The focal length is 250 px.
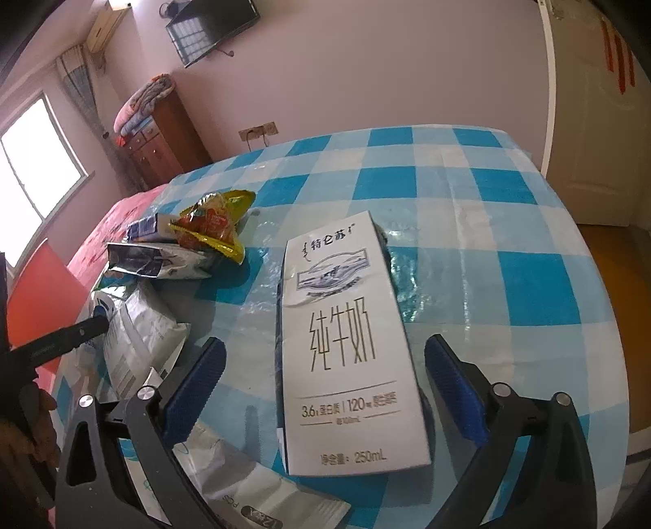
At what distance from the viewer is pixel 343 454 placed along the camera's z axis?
0.072 meters

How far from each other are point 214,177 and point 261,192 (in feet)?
0.487

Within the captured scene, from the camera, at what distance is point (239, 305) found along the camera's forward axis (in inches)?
6.75

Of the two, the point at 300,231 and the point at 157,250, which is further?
the point at 300,231

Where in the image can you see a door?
[594,121]

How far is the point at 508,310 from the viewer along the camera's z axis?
116mm

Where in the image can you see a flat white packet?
(261, 496)

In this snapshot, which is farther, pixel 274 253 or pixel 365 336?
pixel 274 253

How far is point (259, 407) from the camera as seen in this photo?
0.121 metres

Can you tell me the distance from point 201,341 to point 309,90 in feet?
4.749

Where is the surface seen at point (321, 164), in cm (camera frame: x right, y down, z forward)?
(-0.8, -12.2, 27.5)

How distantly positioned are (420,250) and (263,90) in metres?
1.588

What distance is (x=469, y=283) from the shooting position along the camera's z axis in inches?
5.32

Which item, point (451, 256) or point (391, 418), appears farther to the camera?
point (451, 256)

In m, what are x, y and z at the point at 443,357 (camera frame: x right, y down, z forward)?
(0.047, 0.036, 0.090)

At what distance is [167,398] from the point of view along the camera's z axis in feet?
0.206

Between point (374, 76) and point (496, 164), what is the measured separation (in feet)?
3.720

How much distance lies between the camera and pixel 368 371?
0.289 ft

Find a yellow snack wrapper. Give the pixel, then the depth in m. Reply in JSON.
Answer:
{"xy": [213, 221], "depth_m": 0.181}

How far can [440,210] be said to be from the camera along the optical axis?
17.9 centimetres
